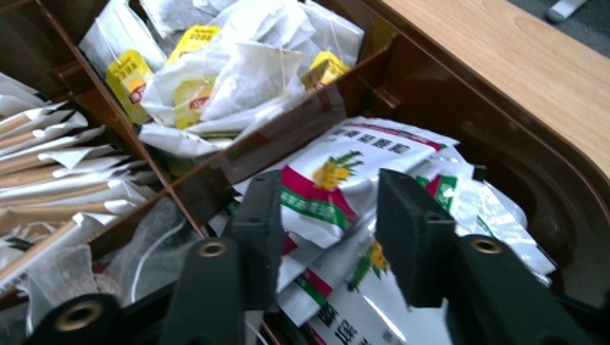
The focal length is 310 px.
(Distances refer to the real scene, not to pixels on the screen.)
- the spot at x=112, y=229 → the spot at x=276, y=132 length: 73 mm.
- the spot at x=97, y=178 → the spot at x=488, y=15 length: 285 mm.
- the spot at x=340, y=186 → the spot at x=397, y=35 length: 90 mm.
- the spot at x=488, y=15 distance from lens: 243 mm.
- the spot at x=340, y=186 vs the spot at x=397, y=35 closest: The spot at x=340, y=186.
